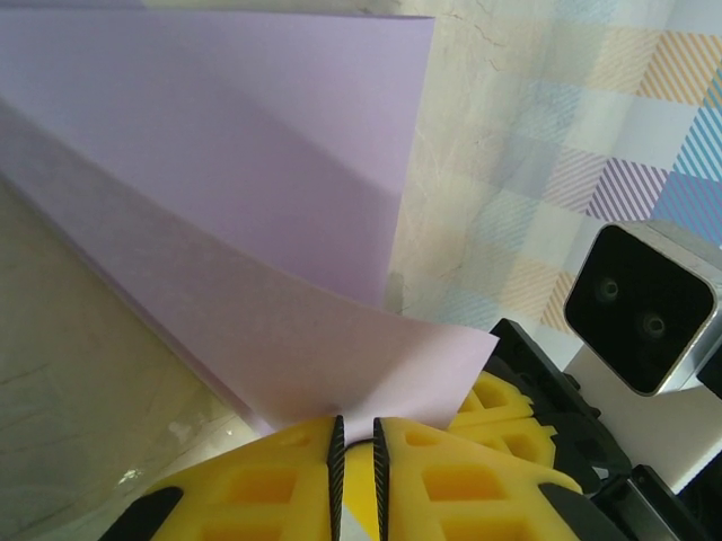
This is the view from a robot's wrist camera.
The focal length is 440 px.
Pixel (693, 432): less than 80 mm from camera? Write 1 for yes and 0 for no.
0
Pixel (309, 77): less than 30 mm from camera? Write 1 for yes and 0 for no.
0
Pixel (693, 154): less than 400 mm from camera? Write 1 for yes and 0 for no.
0
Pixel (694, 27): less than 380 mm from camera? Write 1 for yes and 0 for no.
0
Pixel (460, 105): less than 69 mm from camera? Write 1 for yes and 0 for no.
0
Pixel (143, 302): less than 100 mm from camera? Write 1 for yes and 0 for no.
1
